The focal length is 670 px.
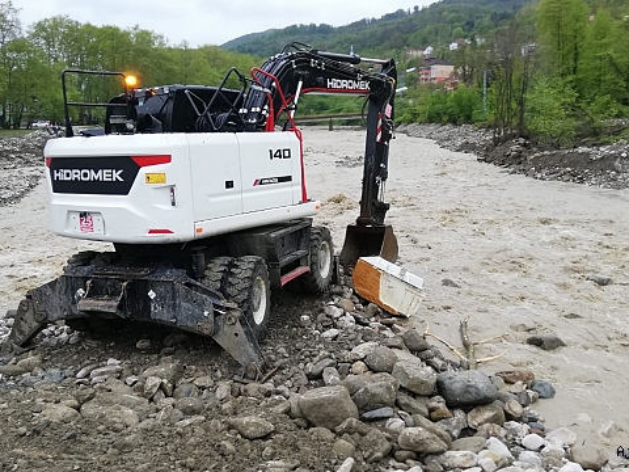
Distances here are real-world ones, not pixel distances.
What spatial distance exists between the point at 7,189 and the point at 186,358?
17.1 metres

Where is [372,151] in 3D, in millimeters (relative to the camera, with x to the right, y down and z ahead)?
(772, -1123, 8994)

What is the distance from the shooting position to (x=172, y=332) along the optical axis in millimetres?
6277

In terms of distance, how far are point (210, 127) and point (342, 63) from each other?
2429 mm

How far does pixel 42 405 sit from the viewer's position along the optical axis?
181 inches

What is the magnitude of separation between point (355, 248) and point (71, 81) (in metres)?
42.1

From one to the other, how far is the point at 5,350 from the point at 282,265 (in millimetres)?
2703

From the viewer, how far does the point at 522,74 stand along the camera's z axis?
29474 mm

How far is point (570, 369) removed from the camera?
21.3 ft

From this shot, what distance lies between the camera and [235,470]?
3.92 meters

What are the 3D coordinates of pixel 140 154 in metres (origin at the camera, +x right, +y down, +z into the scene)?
(-1.36, -0.64, 5.24)

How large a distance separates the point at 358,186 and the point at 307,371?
15.8 metres

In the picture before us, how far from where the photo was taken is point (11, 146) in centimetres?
3299

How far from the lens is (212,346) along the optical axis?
5.91 meters

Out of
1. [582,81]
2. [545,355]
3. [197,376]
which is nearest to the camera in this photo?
[197,376]

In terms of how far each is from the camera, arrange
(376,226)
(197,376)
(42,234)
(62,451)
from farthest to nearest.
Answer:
(42,234) > (376,226) > (197,376) > (62,451)

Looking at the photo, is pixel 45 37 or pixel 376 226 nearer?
pixel 376 226

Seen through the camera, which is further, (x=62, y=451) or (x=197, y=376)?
(x=197, y=376)

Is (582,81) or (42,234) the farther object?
(582,81)

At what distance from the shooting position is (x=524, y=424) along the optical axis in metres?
5.13

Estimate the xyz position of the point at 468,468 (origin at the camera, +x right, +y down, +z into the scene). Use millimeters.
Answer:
(970, 1467, 4291)

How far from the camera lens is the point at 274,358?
227 inches

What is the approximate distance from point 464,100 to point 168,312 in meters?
46.8
